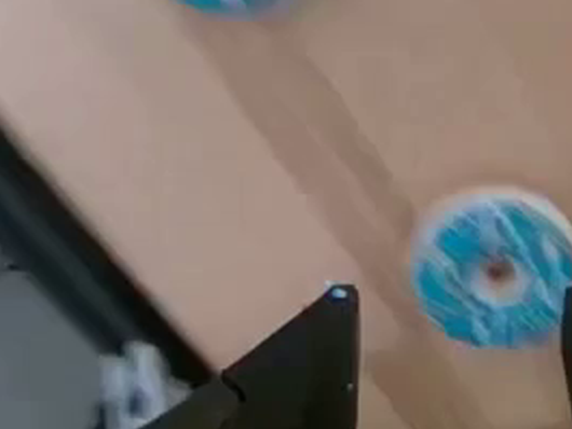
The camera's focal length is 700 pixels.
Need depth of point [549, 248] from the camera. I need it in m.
About 0.182 meters.
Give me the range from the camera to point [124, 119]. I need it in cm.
About 21.5 centimeters.
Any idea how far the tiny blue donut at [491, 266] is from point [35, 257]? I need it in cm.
About 14.4 centimeters.
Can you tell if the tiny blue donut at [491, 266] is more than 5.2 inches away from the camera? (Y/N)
Y.
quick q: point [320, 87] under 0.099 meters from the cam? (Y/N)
N.
